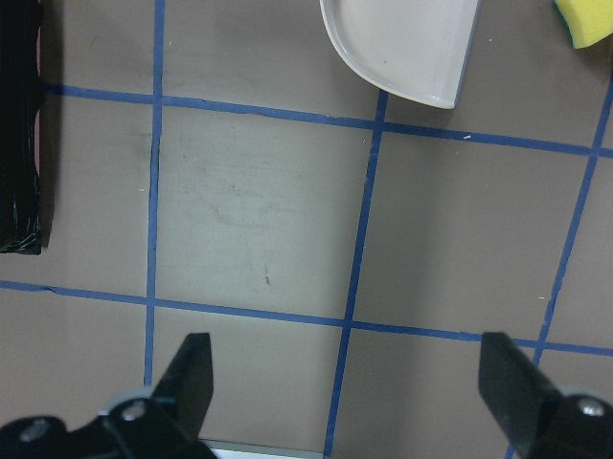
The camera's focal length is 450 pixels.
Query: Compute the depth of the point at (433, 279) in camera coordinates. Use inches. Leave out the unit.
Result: 20.8
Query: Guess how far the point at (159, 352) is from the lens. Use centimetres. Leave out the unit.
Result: 55.4
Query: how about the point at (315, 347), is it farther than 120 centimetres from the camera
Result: No
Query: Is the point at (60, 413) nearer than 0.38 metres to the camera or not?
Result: No
